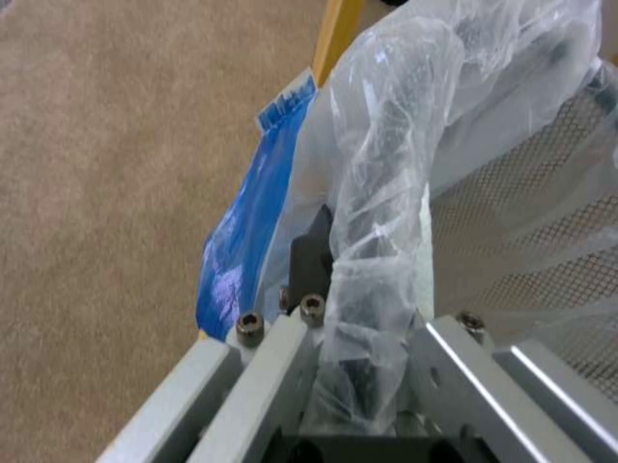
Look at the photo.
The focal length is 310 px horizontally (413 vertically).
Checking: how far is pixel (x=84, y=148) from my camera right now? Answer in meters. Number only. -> 0.464
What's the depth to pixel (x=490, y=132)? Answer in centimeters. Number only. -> 14.0
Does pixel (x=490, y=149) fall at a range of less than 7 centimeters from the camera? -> No.
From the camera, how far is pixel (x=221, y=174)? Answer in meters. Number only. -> 0.513
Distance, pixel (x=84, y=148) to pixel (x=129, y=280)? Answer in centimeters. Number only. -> 18.4
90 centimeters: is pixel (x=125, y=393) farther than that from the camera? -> No.
